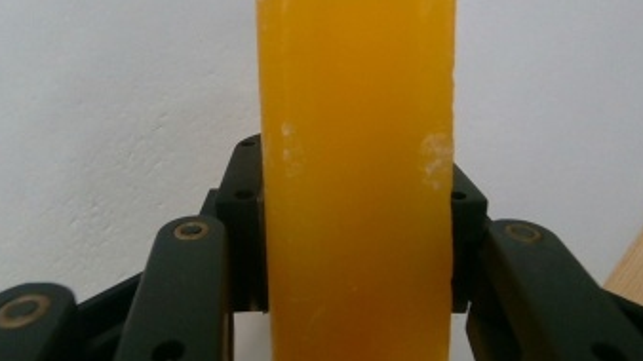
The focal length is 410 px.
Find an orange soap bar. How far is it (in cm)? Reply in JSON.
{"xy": [358, 23], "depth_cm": 6.8}
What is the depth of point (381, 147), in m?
0.073
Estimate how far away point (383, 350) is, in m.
0.079
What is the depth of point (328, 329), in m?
0.079
